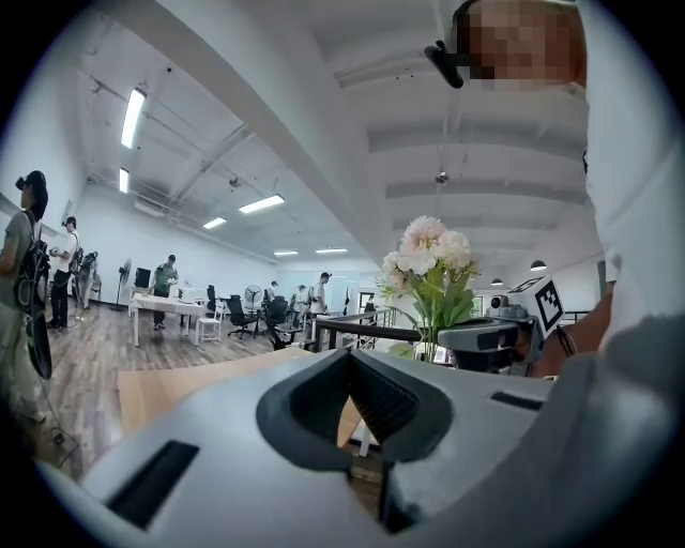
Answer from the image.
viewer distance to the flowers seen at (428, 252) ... 173 millimeters
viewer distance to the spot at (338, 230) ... 5681 millimeters
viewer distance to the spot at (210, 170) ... 2608 millimeters
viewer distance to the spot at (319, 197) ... 1460 millimeters
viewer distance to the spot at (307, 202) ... 4060 millimeters
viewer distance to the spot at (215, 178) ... 2884 millimeters
